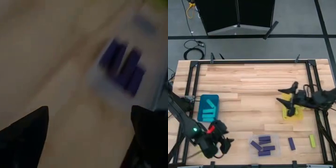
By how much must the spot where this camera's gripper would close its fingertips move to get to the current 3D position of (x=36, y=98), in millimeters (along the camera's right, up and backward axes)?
(-85, -4, -141)

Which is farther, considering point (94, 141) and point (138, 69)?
point (138, 69)

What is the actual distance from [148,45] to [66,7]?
0.808ft

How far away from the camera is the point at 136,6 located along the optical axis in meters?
0.460

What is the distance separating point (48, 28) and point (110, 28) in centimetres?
16.2

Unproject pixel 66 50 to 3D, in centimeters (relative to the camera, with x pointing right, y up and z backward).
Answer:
(-3.7, 6.7, -30.5)

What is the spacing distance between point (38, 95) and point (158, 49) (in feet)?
1.204

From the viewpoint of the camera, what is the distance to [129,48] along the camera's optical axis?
389 mm

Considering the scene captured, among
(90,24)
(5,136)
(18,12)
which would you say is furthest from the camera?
(90,24)

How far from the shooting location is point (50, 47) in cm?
29.1

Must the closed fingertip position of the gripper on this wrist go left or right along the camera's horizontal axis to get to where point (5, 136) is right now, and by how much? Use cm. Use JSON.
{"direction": "left", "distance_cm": 3.7}

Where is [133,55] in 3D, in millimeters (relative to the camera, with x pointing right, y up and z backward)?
(118, 69, -368)

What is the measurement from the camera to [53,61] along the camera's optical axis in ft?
0.935

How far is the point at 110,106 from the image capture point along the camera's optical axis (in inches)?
12.24

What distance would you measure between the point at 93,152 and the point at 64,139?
5.8cm

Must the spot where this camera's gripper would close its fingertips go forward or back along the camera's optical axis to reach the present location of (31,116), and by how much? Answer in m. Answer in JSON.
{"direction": "back", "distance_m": 0.026}

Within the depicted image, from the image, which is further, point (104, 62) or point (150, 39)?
point (150, 39)

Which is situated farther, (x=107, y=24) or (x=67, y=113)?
(x=107, y=24)

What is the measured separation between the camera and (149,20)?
468 millimetres

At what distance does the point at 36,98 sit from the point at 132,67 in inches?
8.82

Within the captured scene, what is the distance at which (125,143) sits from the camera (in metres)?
0.300

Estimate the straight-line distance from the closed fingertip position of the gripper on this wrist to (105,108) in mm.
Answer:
201

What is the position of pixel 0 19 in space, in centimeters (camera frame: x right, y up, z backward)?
(-15.1, 11.5, -26.3)

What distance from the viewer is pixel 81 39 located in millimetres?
330

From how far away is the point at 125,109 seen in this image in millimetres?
325

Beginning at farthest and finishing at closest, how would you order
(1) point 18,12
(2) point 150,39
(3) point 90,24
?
1. (2) point 150,39
2. (3) point 90,24
3. (1) point 18,12

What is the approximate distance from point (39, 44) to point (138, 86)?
0.232m
